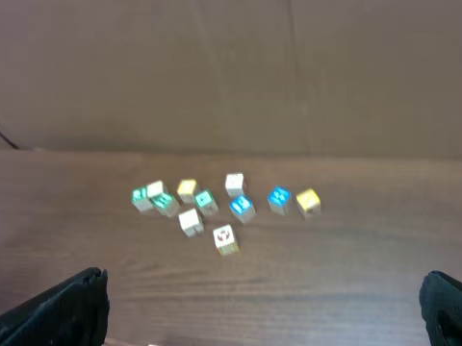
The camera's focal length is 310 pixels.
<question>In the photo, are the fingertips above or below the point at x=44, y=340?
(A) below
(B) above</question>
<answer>B</answer>
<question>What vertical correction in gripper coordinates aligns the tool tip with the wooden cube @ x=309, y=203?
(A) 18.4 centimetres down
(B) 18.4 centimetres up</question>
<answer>A</answer>
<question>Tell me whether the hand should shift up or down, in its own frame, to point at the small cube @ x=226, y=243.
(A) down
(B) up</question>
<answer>A</answer>
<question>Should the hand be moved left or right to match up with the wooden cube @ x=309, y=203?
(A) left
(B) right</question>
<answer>B</answer>
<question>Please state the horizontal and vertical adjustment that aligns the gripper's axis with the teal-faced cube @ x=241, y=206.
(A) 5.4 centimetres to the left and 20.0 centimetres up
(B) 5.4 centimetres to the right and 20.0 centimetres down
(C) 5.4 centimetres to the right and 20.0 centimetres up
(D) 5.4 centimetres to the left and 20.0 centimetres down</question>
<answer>D</answer>
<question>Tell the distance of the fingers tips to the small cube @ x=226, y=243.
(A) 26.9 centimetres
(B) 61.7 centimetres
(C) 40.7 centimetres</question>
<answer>C</answer>
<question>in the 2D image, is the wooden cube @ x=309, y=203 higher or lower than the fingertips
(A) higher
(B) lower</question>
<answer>A</answer>
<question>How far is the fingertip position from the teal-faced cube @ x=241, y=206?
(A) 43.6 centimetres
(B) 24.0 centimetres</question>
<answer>A</answer>
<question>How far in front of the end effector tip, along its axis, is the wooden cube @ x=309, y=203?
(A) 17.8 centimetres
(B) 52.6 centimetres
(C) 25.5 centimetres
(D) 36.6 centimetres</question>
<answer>D</answer>
